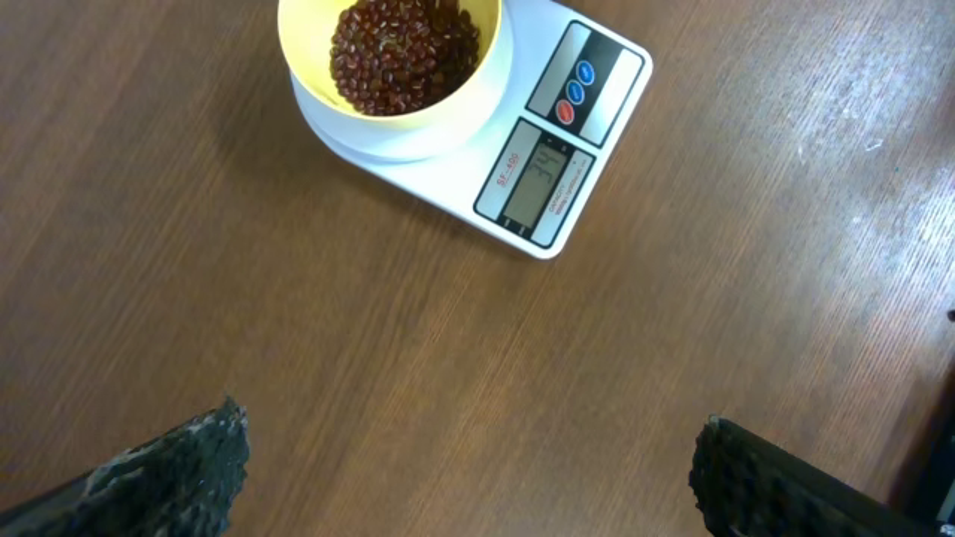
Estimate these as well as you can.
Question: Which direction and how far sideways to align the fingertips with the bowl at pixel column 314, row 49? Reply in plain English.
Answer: That's 9.6 cm to the left.

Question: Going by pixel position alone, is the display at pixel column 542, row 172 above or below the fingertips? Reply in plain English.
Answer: In the 2D image, the display at pixel column 542, row 172 is above the fingertips.

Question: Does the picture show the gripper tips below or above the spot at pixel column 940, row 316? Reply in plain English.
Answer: The gripper tips appear below the spot at pixel column 940, row 316 in the picture.

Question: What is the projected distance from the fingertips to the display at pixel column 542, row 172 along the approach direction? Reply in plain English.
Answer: Looks like 23.2 cm.

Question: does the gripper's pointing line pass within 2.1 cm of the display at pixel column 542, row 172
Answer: No

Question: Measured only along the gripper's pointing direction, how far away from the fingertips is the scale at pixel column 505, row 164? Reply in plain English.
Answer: 23.3 cm along the approach axis.

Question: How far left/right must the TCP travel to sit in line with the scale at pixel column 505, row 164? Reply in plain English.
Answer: Maybe 1.7 cm to the right.

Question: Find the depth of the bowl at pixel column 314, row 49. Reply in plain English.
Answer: Around 28.1 cm.

